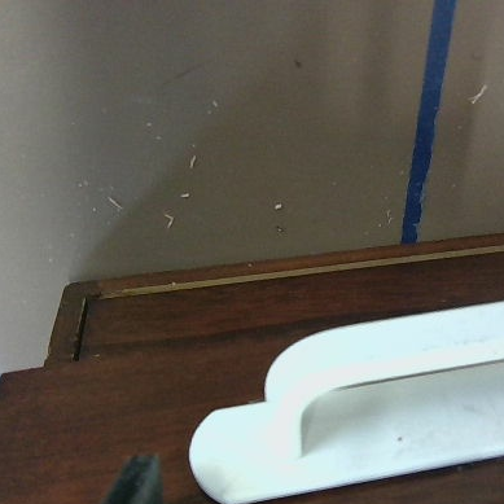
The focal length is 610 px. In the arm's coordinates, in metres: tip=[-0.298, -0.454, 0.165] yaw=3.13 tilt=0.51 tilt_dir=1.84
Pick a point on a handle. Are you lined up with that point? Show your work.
Handle: pixel (456, 390)
Going straight down, the gripper lands at: (271, 166)
Offset right in the picture ≈ 0.043 m
Offset up in the picture ≈ -0.013 m
Picture right, in the arm's axes = (cos(yaw), sin(yaw)) = (cos(3.13), sin(3.13)) = (-1.000, 0.012)
Picture up, in the arm's axes = (-sin(yaw), cos(yaw)) = (-0.012, -1.000)
Move = offset right × picture right + offset up × picture up = 0.043 × (-1.000, 0.012) + (-0.013) × (-0.012, -1.000) = (-0.043, 0.014) m
Goal = tip + move = (-0.298, -0.454) + (-0.043, 0.014) = (-0.341, -0.440) m
Length of the move = √((-0.043)² + 0.014²) = 0.045 m
Lined up (within 0.02 m)? 0.045 ≥ 0.02, so no
